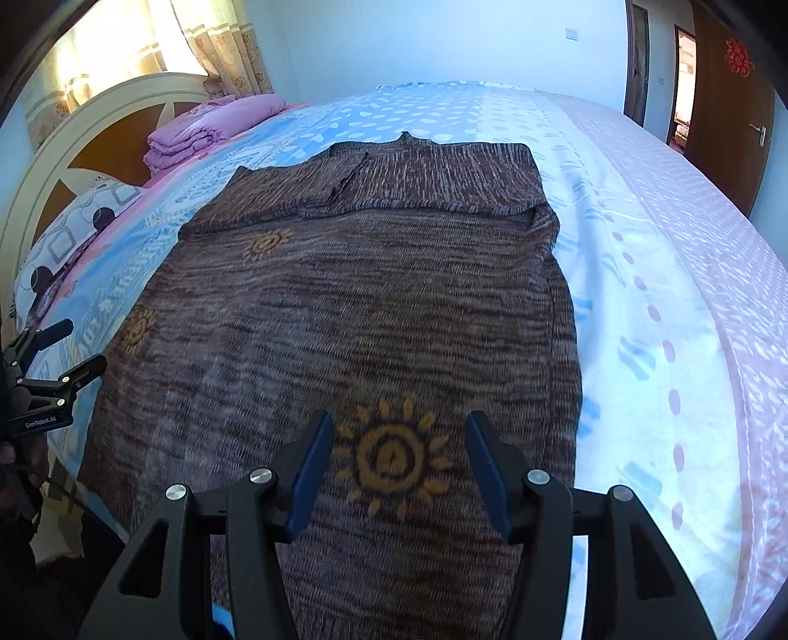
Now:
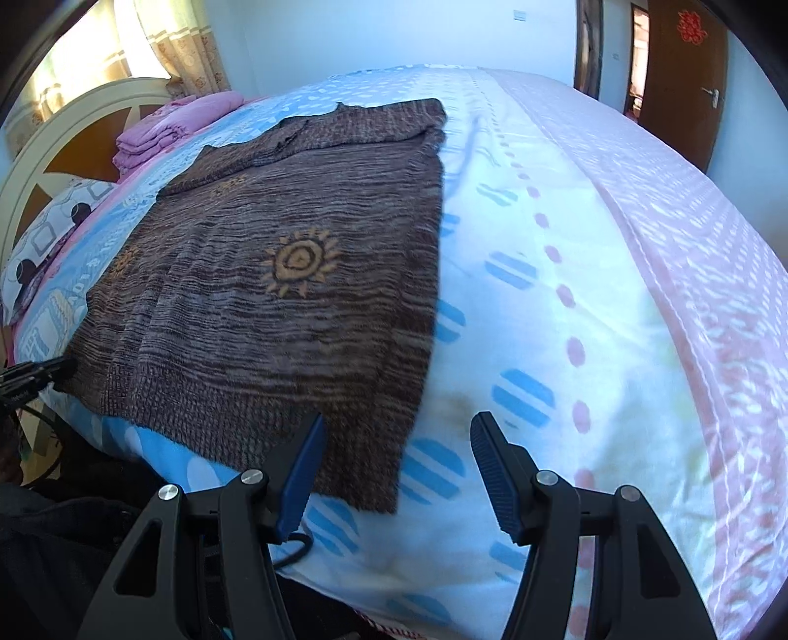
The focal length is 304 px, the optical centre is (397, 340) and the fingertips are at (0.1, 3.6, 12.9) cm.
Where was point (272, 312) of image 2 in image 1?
[358, 535]
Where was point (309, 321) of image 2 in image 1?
[411, 558]
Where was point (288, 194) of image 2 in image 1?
[357, 304]
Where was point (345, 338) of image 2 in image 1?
[460, 590]
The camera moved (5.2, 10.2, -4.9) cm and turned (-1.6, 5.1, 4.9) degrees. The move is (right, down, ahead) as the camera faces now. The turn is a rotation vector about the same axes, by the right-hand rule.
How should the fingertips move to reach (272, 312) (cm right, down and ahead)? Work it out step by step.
Same point in image 1: (358, 535)
Lens distortion: too large to triangulate
Depth by eye ≈ 16.5 cm
Right of the camera ≈ -7.3 cm
Down from the camera ≈ -1.6 cm
From the fingertips = (right, down, depth) - fingertips = (-7.3, -1.6, 16.5) - (0.1, 3.6, 12.9) = (-7.4, -5.2, 3.6) cm
Between the fingers? no
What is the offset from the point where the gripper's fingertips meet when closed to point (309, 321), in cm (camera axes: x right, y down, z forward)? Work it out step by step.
Same point in image 1: (411, 558)
Lens distortion: too large to triangulate
Depth by eye ≈ 15.9 cm
Right of the camera ≈ -4.8 cm
Down from the camera ≈ -1.0 cm
From the fingertips = (right, down, depth) - fingertips = (-4.8, -1.0, 15.9) - (0.1, 3.6, 12.9) = (-4.9, -4.6, 3.0) cm
Between the fingers? no
